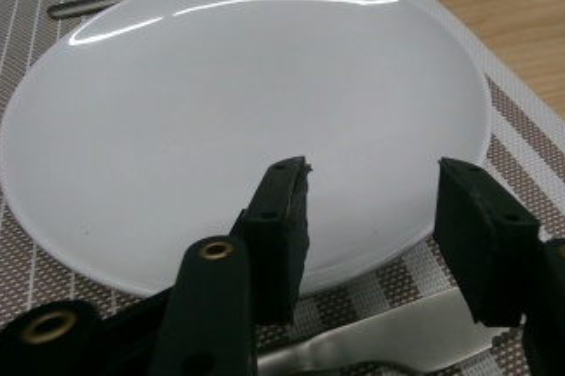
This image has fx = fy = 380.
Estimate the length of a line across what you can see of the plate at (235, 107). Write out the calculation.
True size ≈ 18.8 cm
Opposite edges: (0, 135), (490, 129)
Size in the image = √((490 − 0)² + (135 − 129)²) = 490 px
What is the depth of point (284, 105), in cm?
17.5
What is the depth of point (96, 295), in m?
0.124
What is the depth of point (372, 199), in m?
0.142
